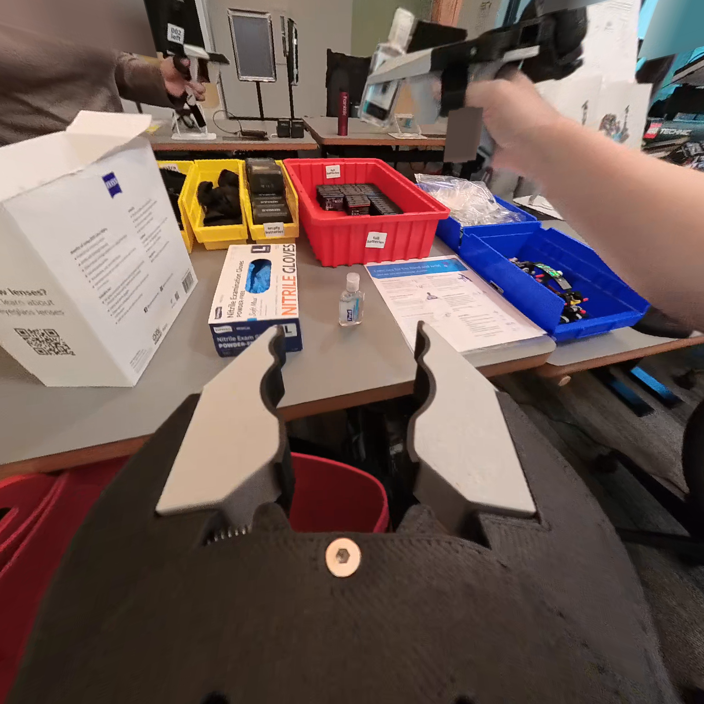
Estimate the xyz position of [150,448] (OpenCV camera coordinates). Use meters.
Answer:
(-0.051, 0.024, 0.074)

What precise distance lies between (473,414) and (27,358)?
454 millimetres

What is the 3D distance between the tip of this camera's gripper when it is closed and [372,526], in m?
0.31

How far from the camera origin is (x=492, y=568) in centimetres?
4.9

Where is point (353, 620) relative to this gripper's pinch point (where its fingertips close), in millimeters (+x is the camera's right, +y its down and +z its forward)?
(1, 54, -109)

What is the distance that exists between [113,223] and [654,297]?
0.55 m

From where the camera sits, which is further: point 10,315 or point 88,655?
point 10,315

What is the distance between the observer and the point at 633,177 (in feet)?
0.83

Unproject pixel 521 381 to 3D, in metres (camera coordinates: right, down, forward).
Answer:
(0.832, 0.143, 1.446)

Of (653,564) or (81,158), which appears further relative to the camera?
(653,564)

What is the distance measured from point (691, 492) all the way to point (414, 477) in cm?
96.5

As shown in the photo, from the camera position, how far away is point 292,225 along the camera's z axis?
1.989 ft

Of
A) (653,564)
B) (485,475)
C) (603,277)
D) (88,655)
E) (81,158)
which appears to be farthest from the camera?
(653,564)

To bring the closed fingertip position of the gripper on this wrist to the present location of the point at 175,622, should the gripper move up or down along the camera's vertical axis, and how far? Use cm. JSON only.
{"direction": "down", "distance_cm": 5.4}

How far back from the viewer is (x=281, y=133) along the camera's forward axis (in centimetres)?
177.7

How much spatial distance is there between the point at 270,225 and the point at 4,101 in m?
0.63

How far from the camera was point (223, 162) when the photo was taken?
733 mm

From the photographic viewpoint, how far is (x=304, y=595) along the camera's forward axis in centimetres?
4.6

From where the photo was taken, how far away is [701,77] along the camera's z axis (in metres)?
0.93

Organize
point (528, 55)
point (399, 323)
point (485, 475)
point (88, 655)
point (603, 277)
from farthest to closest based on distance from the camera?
point (603, 277)
point (399, 323)
point (528, 55)
point (485, 475)
point (88, 655)

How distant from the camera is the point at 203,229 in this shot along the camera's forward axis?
22.43 inches

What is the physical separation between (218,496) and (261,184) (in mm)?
763

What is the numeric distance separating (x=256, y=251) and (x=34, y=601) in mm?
537

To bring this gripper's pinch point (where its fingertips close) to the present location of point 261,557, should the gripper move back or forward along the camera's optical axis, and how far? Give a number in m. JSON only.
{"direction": "back", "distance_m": 0.103}

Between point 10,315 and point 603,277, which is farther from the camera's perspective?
point 603,277

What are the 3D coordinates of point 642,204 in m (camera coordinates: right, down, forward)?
(0.247, -0.126, 0.251)

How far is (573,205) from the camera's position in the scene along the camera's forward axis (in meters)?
0.29
